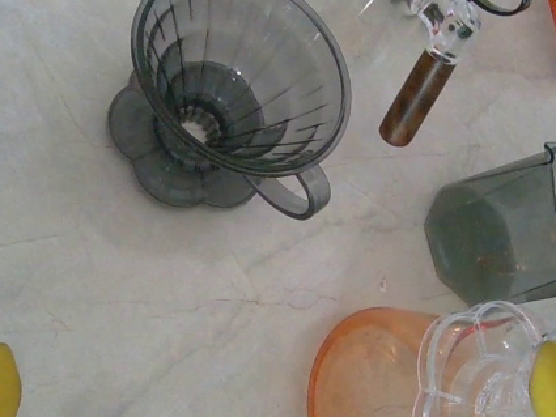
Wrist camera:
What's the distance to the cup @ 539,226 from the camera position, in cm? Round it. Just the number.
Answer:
28
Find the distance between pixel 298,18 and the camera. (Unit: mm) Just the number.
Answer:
251
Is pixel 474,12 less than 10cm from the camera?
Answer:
no
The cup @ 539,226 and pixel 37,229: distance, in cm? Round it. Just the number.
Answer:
26
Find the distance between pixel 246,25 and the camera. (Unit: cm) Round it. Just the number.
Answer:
26
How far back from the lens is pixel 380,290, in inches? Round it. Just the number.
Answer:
13
